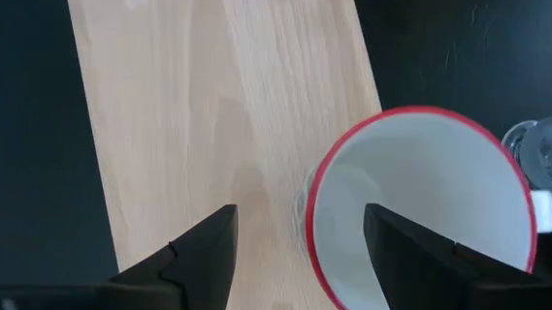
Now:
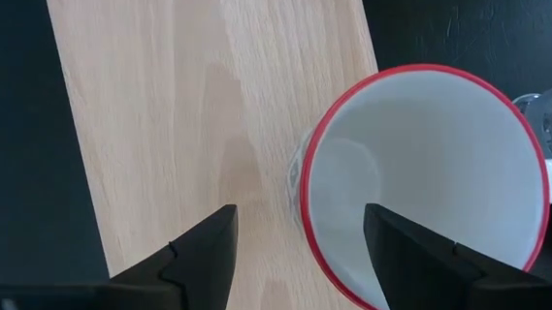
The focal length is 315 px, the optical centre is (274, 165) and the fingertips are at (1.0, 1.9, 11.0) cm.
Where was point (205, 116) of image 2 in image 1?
[216, 146]
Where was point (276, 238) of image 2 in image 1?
[282, 262]
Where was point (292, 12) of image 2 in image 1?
[299, 50]
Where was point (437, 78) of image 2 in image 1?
[431, 120]
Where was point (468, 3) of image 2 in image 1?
[465, 38]
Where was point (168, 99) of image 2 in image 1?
[183, 130]
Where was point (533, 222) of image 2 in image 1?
[523, 241]
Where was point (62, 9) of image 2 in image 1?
[89, 47]
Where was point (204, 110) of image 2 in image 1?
[216, 140]
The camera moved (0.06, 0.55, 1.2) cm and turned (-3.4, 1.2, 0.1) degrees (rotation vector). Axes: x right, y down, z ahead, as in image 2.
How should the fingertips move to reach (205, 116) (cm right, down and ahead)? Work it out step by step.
Match in image 1: (216, 146)
Lens distortion: small
With the camera's turn undone = (216, 146) rotated by (3.4, -1.2, -0.1) degrees = (209, 127)
Disparity in y = 127 − 116 = 11 px
Pixels from centre = 127 − 165 = -38 px
Depth = (focal length × move down − pixels from centre × move ahead) / disparity = (315 × 0.55 − (-38) × 1.2) / 11 = (173.25 − (-45.6)) / 11 = 218.85 / 11 = 19.9 cm
Right of the camera = (x − centre x) × depth / focal length = (205 − 274) × 19.9 / 315 = -4.4 cm
Down from the camera = (y − centre y) × depth / focal length = (116 − 165) × 19.9 / 315 = -3.1 cm
From the fingertips = (right, down, depth) − fingertips = (-4.4, -3.1, 19.9) − (1.0, 1.9, 11.0) = (-5.4, -5.0, 8.9) cm
Would closing now pinch that exact spot? no
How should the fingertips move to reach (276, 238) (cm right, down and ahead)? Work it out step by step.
Match in image 1: (282, 262)
Lens distortion: small
With the camera's turn undone = (282, 262) rotated by (3.4, -1.2, -0.1) degrees = (275, 242)
Disparity in y = 242 − 238 = 4 px, too small to triangulate
Depth ≈ 20.1 cm
Right of the camera = (x − centre x) × depth / focal length = (276 − 274) × 20.1 / 315 = 0.1 cm
Down from the camera = (y − centre y) × depth / focal length = (238 − 165) × 20.1 / 315 = 4.7 cm
From the fingertips = (right, down, depth) − fingertips = (0.1, 4.7, 20.1) − (1.0, 1.9, 11.0) = (-0.9, 2.8, 9.1) cm
Would closing now pinch that exact spot? no
